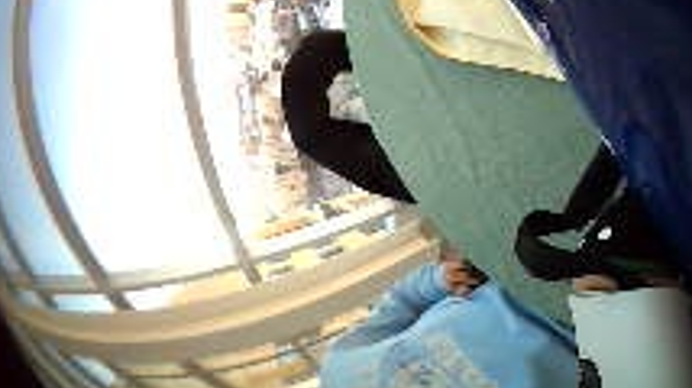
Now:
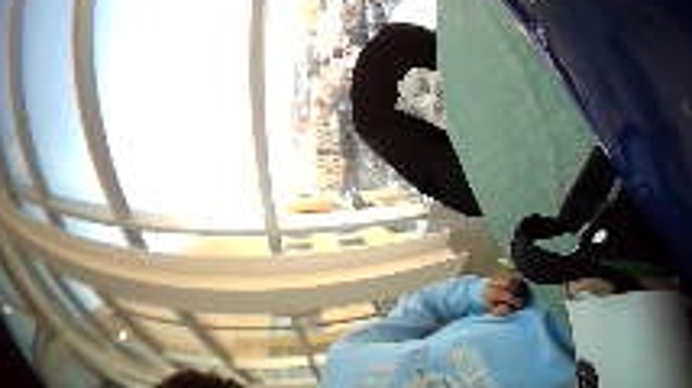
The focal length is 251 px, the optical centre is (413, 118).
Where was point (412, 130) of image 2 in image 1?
[347, 132]
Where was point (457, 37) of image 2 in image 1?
[363, 38]
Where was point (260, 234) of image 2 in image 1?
[234, 269]
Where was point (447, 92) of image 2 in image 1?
[370, 93]
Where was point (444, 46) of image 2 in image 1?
[354, 48]
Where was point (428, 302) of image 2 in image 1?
[400, 295]
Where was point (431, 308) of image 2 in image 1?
[404, 300]
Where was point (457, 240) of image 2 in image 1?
[427, 229]
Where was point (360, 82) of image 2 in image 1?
[295, 95]
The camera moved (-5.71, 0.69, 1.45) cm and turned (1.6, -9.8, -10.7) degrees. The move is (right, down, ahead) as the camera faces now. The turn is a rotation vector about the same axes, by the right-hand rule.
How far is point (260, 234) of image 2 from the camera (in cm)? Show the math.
Same point in image 1: (234, 269)
Lens distortion: too large to triangulate
Estimated depth ≈ 145.9 cm
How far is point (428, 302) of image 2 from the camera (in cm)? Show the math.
Same point in image 1: (400, 295)
Lens distortion: too large to triangulate
Estimated depth ≈ 55.6 cm
